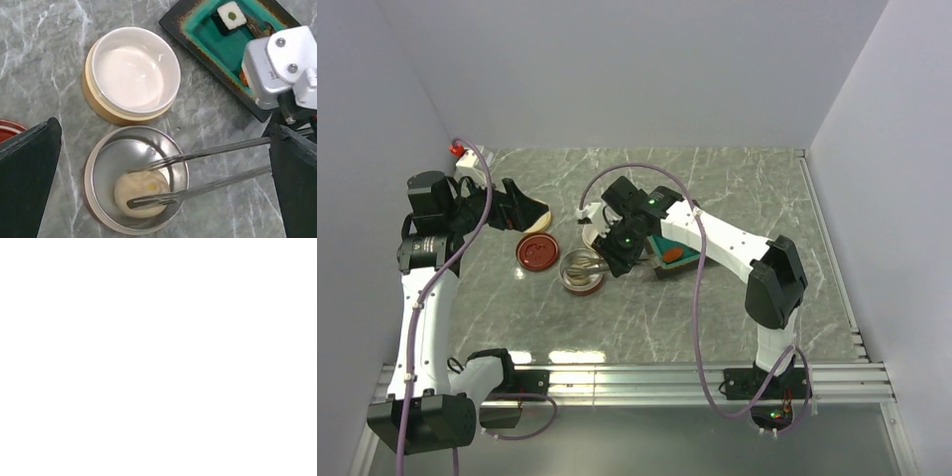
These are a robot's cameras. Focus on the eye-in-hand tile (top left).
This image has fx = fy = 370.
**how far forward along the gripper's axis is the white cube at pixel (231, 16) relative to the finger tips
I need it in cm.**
Roughly 35.3 cm.

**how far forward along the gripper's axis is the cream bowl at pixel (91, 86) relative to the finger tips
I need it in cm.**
Roughly 18.1 cm.

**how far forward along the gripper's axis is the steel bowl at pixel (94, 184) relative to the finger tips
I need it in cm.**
Roughly 9.0 cm.

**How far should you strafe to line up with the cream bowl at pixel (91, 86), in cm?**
Probably 9.5 cm left.

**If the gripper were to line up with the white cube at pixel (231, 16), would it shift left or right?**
My answer: right.

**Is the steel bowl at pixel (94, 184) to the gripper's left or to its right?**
It's left for the steel bowl at pixel (94, 184).

